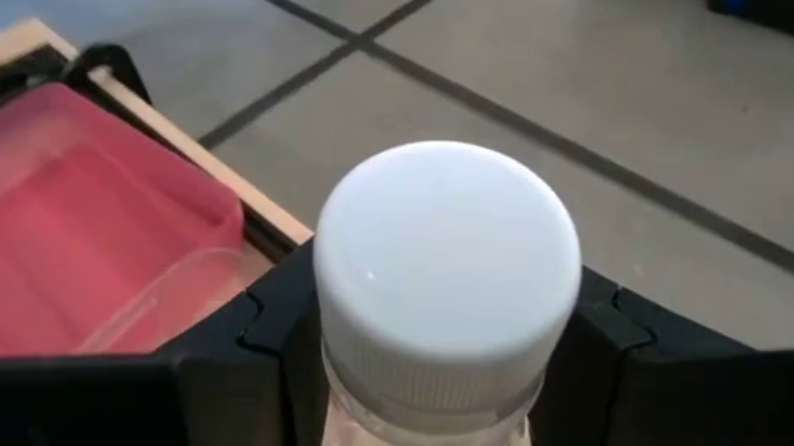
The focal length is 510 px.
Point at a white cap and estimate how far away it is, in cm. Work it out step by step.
Pixel: (448, 261)
Edge pixels: (317, 286), (577, 286)
Span in the image = 577 - 317 = 260 px
Physical span ≈ 2.8 cm
Depth = focal length · physical span / span in the image = 510 · 2.8 / 260 = 5.5 cm
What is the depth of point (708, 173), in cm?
159.0
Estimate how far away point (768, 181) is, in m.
1.567
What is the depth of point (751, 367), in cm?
4.2
